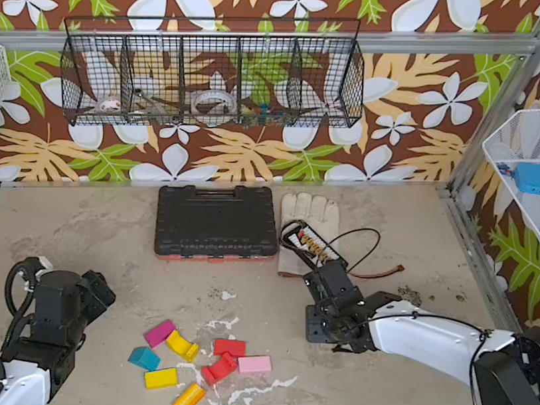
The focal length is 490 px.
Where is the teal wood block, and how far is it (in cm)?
(142, 356), 91.3 cm
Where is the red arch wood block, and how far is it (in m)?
(210, 375), 0.894 m
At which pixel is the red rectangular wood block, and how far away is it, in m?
(221, 346), 0.954 m
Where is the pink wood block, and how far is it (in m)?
(246, 364), 0.921 m
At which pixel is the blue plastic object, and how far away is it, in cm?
(531, 178), 87.4 cm
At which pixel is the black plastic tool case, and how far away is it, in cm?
(240, 222), 110.3 cm
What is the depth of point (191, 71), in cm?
98.1
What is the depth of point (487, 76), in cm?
102.9
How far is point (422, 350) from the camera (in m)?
0.583
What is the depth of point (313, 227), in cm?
111.8
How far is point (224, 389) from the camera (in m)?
0.901
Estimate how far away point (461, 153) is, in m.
1.194
